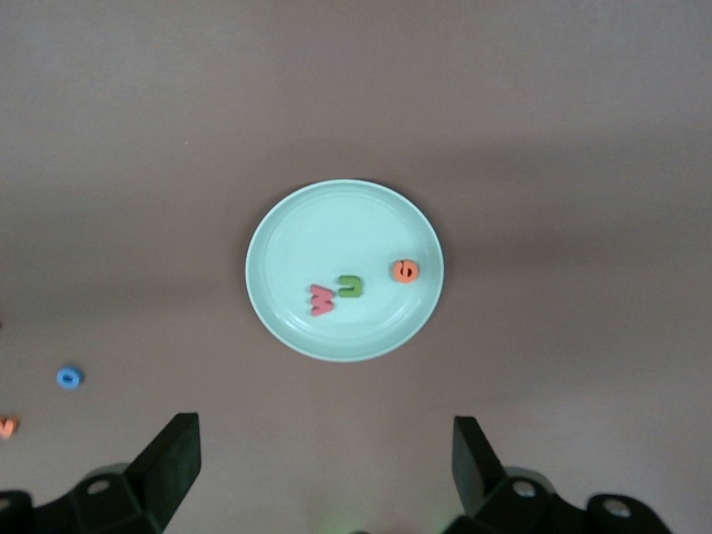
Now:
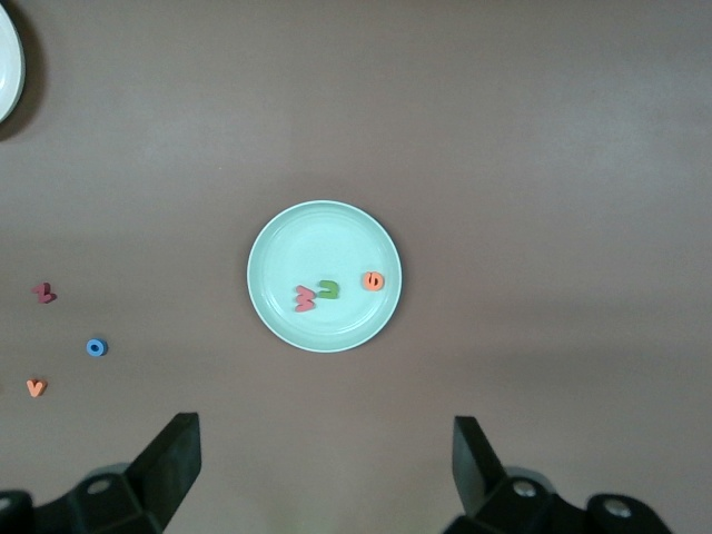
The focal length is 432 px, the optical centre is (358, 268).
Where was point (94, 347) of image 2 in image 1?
[66, 378]
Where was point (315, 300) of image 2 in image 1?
[334, 301]
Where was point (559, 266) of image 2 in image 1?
[632, 232]
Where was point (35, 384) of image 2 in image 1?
[4, 424]
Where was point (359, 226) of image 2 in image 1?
[386, 206]
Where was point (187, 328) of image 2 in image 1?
[178, 346]
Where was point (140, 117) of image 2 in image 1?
[57, 75]
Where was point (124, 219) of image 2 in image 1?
[67, 222]
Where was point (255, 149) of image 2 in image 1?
[232, 111]
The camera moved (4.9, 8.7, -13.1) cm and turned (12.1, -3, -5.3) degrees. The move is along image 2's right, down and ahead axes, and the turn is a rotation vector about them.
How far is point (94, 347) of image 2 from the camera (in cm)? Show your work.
Match in image 1: (66, 378)
Lens distortion: small
With the camera's turn undone = (66, 378) rotated by (-12.1, 3, 5.3) degrees = (65, 448)
Parallax in y = 448 - 347 = 101 px
Pixels from centre = 448 - 268 = 180 px
Depth = (focal length * move down - pixels from centre * move ahead) / parallax = (432 * 8.7 - 180 * (-13.1)) / 101 = (3758.4 - (-2358)) / 101 = 6116.4 / 101 = 60.6 cm
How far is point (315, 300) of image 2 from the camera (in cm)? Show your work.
Match in image 1: (334, 301)
Lens distortion: small
With the camera's turn undone = (334, 301) rotated by (-12.1, 3, 5.3) degrees = (349, 394)
Parallax in y = 394 - 300 = 94 px
Pixels from centre = 394 - 268 = 126 px
Depth = (focal length * move down - pixels from centre * move ahead) / parallax = (432 * 8.7 - 126 * (-13.1)) / 94 = (3758.4 - (-1650.6)) / 94 = 5409 / 94 = 57.5 cm
